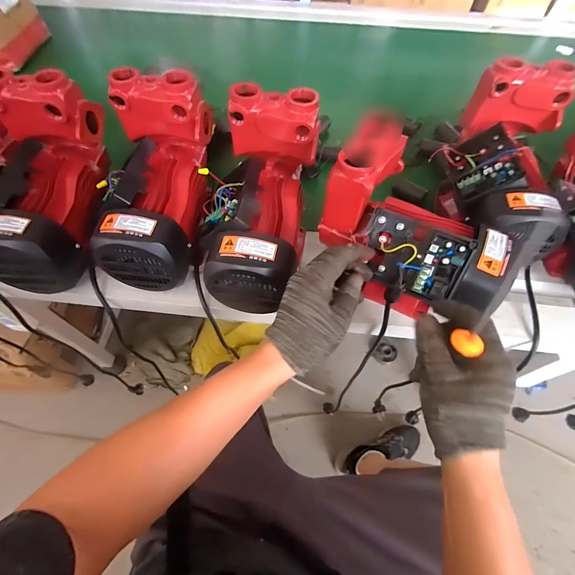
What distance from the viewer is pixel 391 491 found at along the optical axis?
521mm

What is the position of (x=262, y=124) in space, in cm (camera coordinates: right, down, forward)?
(-3.3, -21.2, 41.1)

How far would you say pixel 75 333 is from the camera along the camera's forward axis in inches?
36.58

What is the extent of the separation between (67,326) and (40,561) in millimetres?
797

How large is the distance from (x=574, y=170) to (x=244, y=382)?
565mm

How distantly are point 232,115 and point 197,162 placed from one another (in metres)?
0.124

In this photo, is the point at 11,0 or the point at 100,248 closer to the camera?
the point at 100,248

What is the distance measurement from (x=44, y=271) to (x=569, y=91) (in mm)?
762

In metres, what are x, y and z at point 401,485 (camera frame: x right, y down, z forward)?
(0.189, 0.328, 0.523)

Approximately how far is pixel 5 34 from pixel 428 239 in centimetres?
107.6

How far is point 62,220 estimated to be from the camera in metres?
0.429

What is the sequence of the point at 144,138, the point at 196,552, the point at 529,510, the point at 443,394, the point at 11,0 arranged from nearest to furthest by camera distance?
the point at 443,394 → the point at 196,552 → the point at 144,138 → the point at 11,0 → the point at 529,510

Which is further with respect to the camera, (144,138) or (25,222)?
(144,138)

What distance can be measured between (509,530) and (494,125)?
1.700 feet

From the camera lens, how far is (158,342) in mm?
1142

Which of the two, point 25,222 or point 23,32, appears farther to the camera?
point 23,32

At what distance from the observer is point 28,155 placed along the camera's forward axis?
0.440 metres

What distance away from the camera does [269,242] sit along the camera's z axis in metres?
0.388

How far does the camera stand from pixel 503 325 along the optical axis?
1.580 feet

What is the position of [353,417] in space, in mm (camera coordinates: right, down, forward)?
(225, 440, 1069)

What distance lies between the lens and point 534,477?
0.932 metres

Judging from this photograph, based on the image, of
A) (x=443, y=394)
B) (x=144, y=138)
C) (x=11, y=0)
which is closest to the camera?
(x=443, y=394)

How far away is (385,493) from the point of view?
1.707 ft
